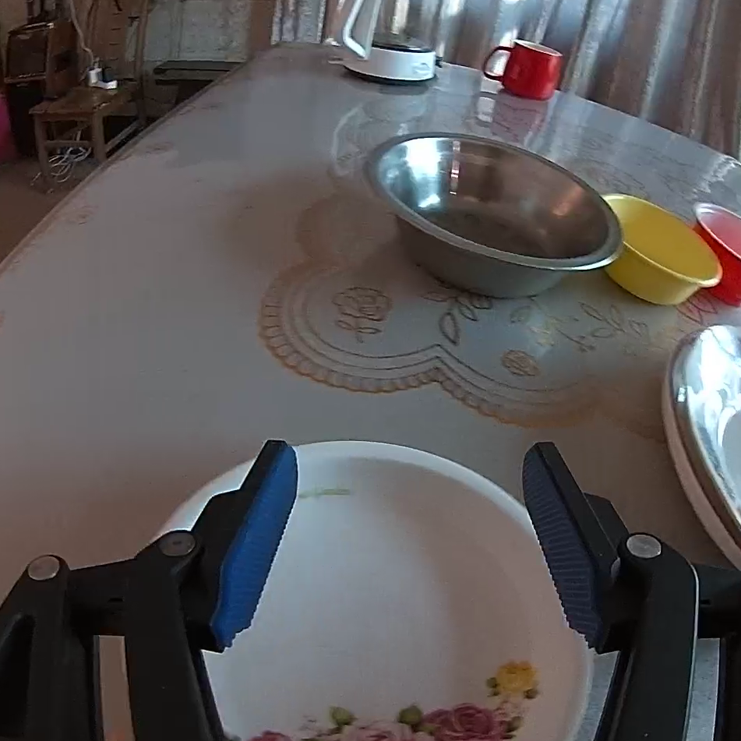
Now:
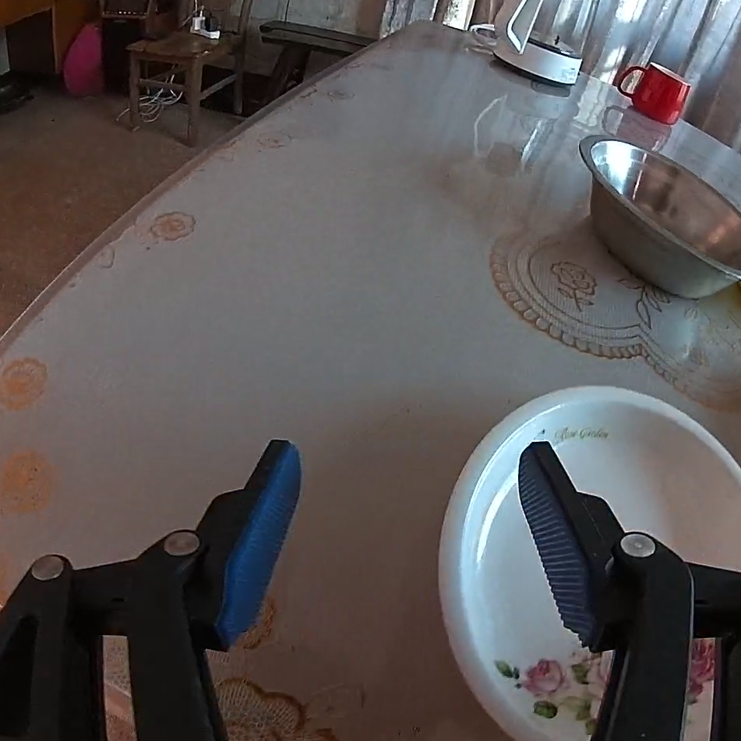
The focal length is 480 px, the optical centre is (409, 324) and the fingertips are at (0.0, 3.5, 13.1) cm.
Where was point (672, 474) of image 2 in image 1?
[428, 526]
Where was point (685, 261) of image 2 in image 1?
[487, 262]
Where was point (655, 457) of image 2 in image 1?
[398, 510]
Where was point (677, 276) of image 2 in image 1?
[492, 279]
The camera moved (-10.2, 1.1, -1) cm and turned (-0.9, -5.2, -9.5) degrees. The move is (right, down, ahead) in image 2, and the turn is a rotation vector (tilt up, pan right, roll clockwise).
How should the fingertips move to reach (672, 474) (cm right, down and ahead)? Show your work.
In image 1: (428, 526)
Lens distortion: too large to triangulate
Depth ≈ 18.2 cm
Right of the camera ≈ 11.7 cm
Down from the camera ≈ 6.7 cm
From the fingertips = (right, down, depth) - fingertips = (11.7, 6.7, 18.2) - (0.0, 3.5, 13.1) = (11.7, 3.2, 5.1) cm
If I closed now, would that point be between the fingertips? no
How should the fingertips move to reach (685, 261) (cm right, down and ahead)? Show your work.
In image 1: (487, 262)
Lens distortion: too large to triangulate
Depth ≈ 27.1 cm
Right of the camera ≈ 17.8 cm
Down from the camera ≈ -4.1 cm
From the fingertips = (right, down, depth) - fingertips = (17.8, -4.1, 27.1) - (0.0, 3.5, 13.1) = (17.8, -7.6, 14.0) cm
If I closed now, would that point be between the fingertips? no
